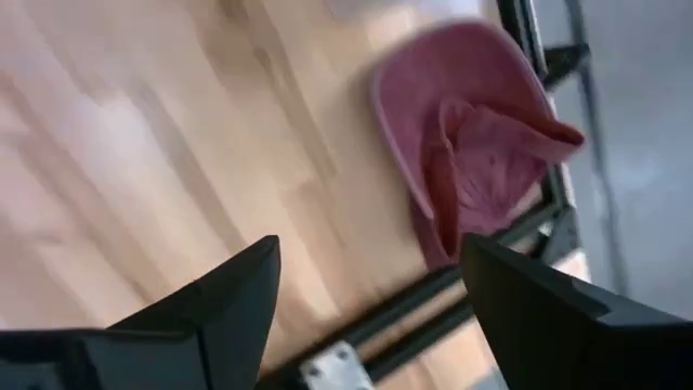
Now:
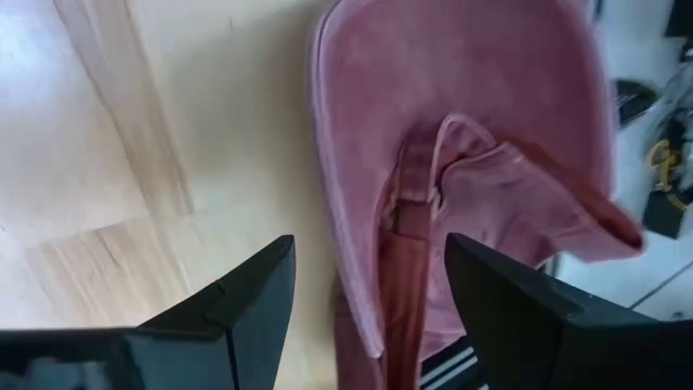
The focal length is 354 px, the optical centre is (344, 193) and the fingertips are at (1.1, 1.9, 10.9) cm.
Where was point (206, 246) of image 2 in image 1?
[345, 189]
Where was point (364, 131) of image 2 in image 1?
[403, 119]
